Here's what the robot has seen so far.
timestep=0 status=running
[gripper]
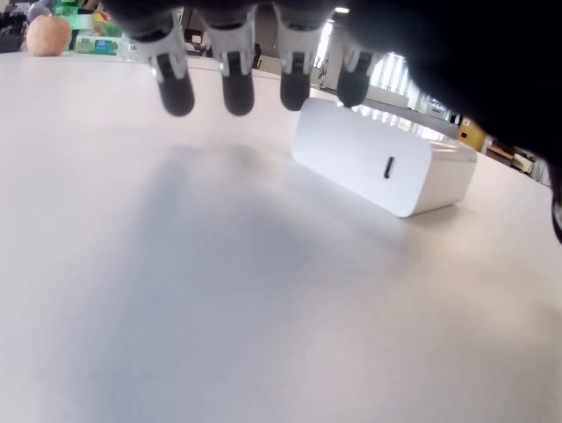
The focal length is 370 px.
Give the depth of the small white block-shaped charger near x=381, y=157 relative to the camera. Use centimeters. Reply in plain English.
Somewhere near 13.3 centimetres.
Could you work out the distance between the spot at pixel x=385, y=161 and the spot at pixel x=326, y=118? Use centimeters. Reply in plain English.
Best guess: 3.2 centimetres.
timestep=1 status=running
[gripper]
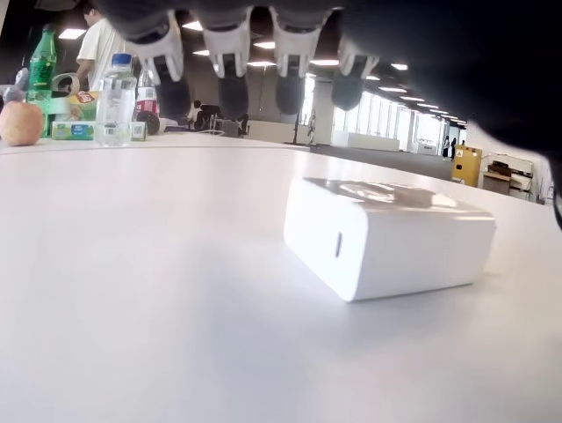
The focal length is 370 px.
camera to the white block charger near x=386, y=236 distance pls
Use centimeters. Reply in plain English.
The camera is 10.1 centimetres from the white block charger near x=386, y=236.
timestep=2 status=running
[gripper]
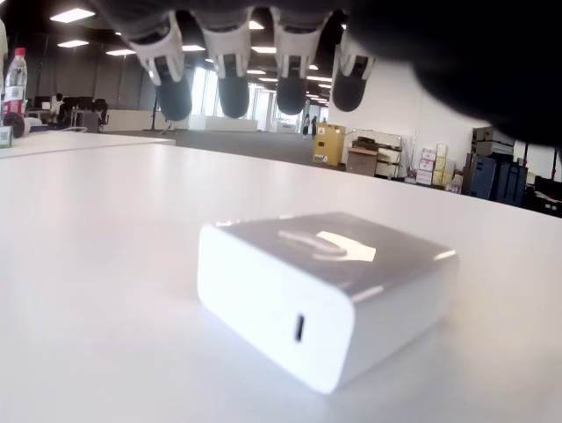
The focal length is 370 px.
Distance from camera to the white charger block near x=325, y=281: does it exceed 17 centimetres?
No
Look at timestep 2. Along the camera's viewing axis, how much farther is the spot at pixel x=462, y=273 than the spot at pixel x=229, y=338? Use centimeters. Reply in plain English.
Depth difference is 7.2 centimetres.
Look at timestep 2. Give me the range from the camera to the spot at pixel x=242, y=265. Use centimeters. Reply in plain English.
Somewhere near 9.5 centimetres.
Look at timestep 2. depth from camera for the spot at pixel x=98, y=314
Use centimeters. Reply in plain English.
Roughly 9.7 centimetres.
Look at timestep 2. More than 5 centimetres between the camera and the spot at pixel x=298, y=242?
Yes
